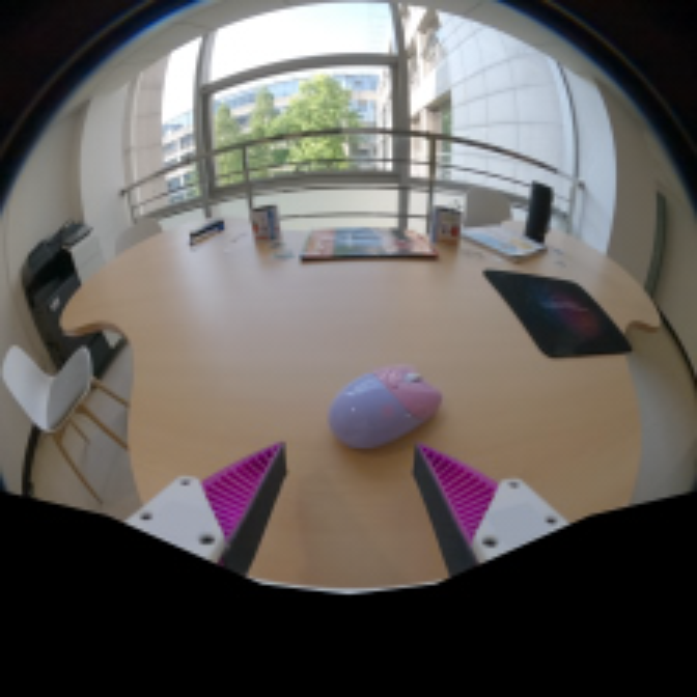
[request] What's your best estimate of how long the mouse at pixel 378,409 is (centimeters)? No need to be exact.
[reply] about 9 centimeters
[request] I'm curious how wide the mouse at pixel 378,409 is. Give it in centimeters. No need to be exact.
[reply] about 6 centimeters
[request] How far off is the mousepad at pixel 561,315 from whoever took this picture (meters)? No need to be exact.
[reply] about 0.36 meters
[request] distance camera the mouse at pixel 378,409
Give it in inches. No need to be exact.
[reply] about 8 inches
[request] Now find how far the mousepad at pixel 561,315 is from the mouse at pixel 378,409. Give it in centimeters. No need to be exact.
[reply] about 39 centimeters
